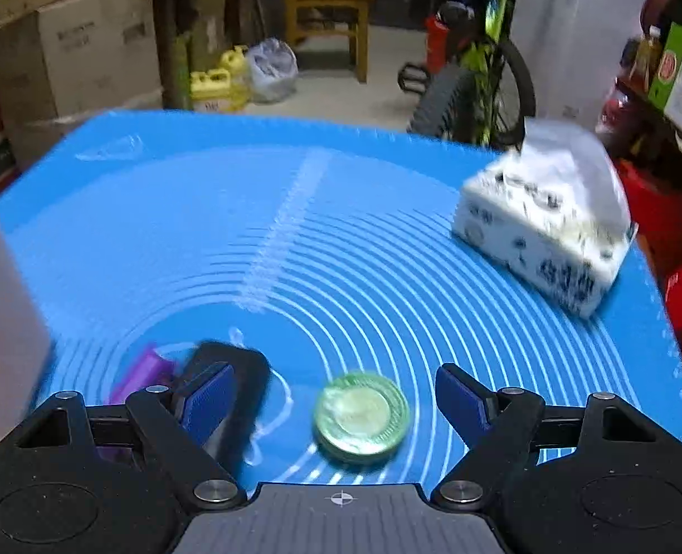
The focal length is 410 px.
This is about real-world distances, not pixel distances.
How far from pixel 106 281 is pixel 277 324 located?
0.459 ft

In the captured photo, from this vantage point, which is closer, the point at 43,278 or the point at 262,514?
the point at 262,514

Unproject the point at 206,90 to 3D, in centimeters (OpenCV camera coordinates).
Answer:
(-44.6, -61.8, 123.3)

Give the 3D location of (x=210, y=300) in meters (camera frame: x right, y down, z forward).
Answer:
(-0.089, 0.016, 0.273)

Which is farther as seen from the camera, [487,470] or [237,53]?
[237,53]

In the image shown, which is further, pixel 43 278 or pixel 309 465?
pixel 43 278

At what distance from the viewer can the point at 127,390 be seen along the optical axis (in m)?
0.182

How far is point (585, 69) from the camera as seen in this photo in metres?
0.987

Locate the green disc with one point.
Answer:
(361, 416)

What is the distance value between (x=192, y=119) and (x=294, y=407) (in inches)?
15.52

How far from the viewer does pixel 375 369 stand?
24.2cm

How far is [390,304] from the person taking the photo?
0.912 feet

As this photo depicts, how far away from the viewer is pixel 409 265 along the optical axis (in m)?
0.304

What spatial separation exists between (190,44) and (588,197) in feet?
4.417

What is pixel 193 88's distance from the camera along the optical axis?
1.226m

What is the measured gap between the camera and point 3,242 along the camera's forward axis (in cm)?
17.2

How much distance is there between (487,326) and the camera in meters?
0.267

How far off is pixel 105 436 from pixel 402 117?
162.9 centimetres
